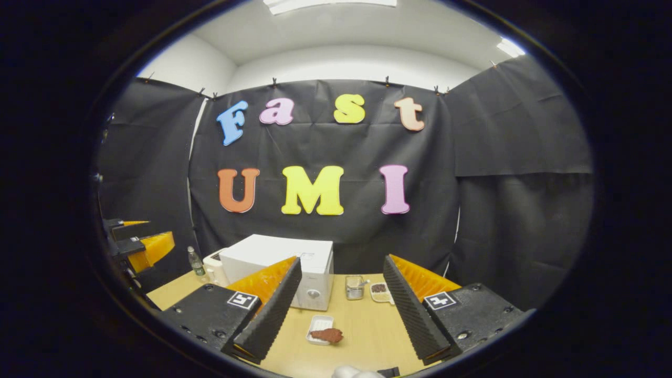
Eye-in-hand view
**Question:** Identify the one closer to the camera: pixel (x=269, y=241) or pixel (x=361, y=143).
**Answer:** pixel (x=269, y=241)

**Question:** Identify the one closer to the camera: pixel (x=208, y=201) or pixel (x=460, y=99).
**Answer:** pixel (x=460, y=99)

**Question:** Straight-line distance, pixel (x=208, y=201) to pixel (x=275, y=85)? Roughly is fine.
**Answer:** roughly 104 cm

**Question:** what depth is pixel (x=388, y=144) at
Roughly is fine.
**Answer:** roughly 92 cm

